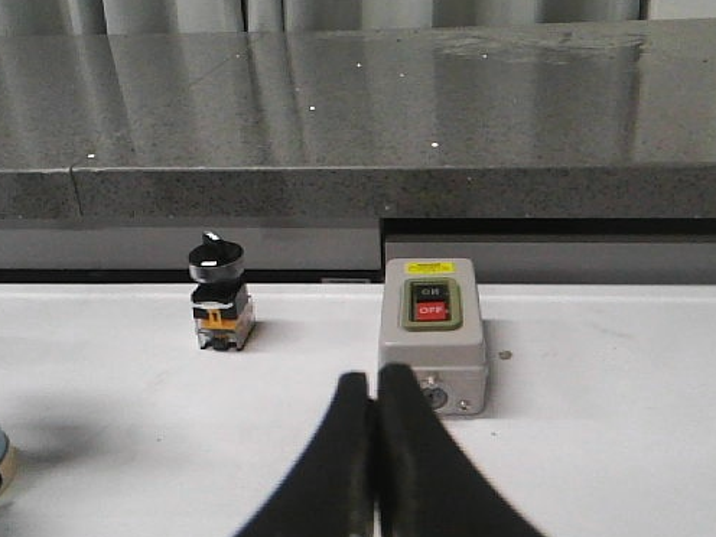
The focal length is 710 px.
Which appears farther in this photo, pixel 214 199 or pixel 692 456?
pixel 214 199

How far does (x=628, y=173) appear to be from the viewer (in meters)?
0.471

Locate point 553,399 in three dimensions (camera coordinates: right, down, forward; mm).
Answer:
(112, 75, 412)

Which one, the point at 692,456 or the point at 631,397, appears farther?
the point at 631,397

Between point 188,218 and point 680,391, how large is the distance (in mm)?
346

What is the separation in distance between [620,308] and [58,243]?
422 mm

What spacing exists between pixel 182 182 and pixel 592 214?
0.289 m

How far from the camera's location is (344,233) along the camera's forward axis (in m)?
0.536

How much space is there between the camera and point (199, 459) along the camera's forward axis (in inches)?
15.14

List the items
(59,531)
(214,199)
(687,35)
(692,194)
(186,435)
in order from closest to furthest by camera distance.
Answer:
(59,531), (186,435), (692,194), (214,199), (687,35)

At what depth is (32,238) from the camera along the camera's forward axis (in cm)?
56.0

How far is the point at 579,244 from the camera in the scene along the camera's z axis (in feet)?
1.691

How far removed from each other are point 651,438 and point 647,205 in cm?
17.1

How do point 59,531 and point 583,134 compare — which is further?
point 583,134

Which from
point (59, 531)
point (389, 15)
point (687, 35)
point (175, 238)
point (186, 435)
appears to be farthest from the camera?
point (389, 15)

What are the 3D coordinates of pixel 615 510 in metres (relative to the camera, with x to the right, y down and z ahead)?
(0.120, 0.112, 0.339)

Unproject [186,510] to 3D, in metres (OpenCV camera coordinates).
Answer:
(-0.082, 0.116, 0.354)

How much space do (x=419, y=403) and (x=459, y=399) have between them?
0.301 m

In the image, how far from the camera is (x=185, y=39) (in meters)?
1.013

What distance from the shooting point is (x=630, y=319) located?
0.481m

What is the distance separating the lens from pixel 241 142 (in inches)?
22.08

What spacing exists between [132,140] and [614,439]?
1.379 ft

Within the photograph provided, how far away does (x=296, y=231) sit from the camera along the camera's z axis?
0.537 m
